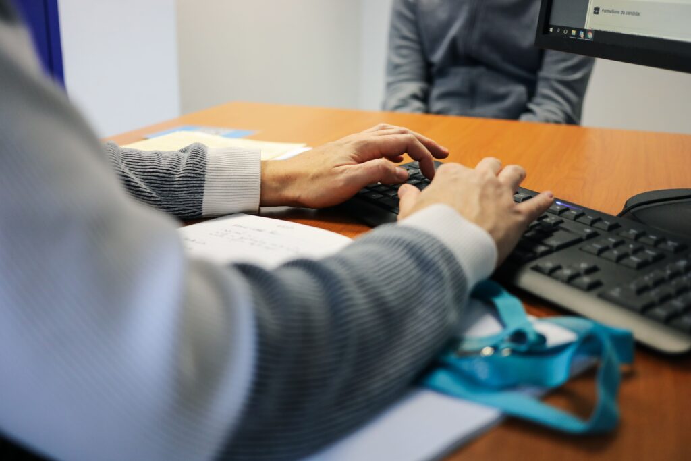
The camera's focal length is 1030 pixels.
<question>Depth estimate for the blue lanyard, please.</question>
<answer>29.6 inches</answer>
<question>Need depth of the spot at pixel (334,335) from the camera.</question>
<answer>28.4 inches</answer>
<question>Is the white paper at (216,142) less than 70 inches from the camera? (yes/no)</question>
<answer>yes</answer>
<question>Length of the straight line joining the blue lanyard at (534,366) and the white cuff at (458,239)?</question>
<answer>4.7 inches</answer>
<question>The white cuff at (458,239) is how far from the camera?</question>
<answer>32.0 inches</answer>
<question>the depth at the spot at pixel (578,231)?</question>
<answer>36.1 inches</answer>
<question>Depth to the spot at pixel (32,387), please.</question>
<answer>27.0 inches</answer>
